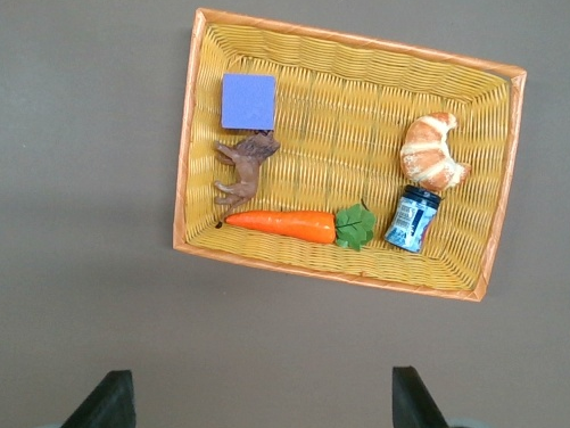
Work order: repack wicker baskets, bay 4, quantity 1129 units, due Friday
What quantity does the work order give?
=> 1129 units
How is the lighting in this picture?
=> The lighting is soft and fairly even, with only faint shadows around the basket.
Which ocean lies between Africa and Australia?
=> The Indian Ocean lies between Africa and Australia.
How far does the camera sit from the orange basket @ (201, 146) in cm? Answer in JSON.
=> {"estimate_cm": 53.9}
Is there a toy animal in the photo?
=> Yes, there is.
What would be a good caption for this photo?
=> A few small items sit in a wicker basket on a plain grey surface.
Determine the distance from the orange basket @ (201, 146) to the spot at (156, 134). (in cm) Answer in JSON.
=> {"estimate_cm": 8.1}
